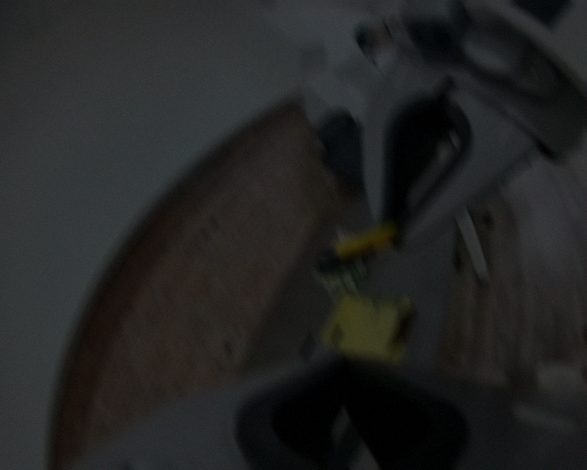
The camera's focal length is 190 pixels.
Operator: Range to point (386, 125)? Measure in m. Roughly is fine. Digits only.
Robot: 0.10
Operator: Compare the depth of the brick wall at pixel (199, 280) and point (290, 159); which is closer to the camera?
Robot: brick wall at pixel (199, 280)
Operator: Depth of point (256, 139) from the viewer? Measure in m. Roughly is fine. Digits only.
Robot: 1.12
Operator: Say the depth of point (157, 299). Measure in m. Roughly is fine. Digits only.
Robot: 0.72
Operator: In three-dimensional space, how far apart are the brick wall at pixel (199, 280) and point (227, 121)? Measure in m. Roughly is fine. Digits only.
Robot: 0.76
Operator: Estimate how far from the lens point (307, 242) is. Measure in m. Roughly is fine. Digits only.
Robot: 1.07
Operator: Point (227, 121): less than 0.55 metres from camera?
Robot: No.
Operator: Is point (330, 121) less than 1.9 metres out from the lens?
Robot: Yes.
